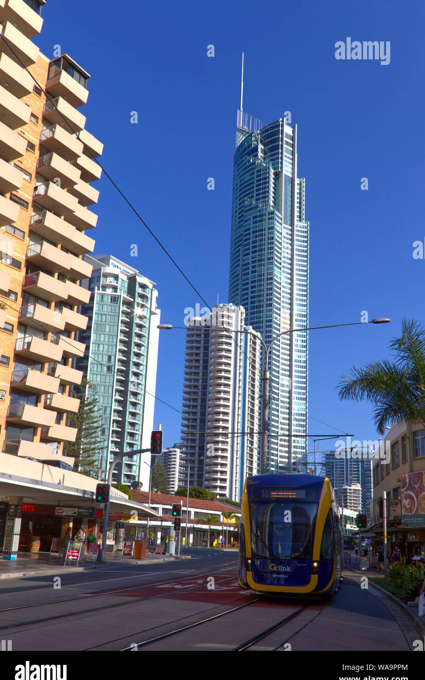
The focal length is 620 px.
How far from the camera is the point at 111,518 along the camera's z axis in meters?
39.2

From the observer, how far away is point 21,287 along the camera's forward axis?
45797 mm

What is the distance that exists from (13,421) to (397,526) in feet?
93.8

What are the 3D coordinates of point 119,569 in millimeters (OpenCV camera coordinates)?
(-4704, 11571, 30968)

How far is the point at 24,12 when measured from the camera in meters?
44.7

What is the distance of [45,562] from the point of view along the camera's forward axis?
31962 mm

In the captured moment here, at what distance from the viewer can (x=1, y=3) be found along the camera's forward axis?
138ft

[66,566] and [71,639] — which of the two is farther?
[66,566]

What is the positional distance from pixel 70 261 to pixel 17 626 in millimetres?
41204

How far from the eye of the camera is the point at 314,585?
15.0 metres

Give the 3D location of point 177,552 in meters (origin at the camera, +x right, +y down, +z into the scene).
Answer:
(-3.22, 19.52, 56.55)

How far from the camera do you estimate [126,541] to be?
46302 mm

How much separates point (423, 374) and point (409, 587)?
7035mm

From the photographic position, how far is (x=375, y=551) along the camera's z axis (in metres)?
67.9

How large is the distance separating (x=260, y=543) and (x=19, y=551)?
31.7 metres

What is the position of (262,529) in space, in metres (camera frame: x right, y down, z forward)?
(1.27, 4.84, 15.70)

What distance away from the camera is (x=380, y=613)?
15.5 meters

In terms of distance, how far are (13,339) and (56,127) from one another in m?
17.3
